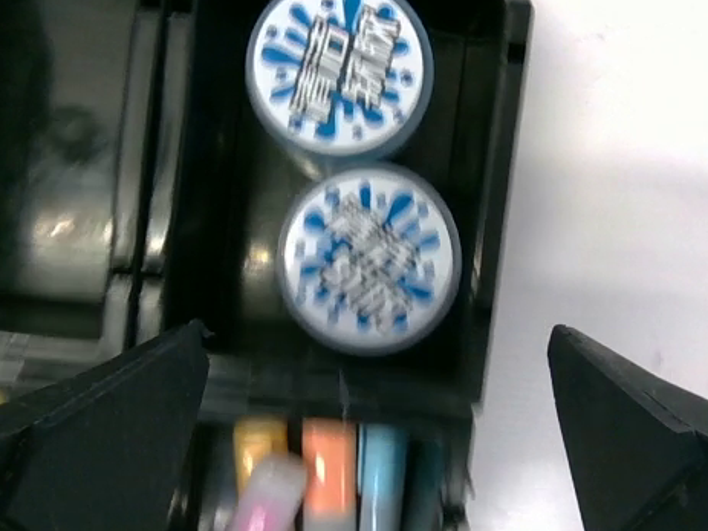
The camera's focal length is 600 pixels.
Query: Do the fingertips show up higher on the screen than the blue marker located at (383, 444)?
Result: Yes
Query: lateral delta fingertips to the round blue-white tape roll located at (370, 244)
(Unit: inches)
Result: left: 0.2
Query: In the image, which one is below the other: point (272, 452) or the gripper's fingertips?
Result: Point (272, 452)
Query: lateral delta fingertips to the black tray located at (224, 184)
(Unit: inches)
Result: left: 2.7
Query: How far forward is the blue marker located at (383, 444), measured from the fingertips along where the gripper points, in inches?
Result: 1.1
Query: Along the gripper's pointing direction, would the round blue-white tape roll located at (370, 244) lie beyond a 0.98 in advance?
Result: Yes
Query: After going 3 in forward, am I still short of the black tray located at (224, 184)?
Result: Yes
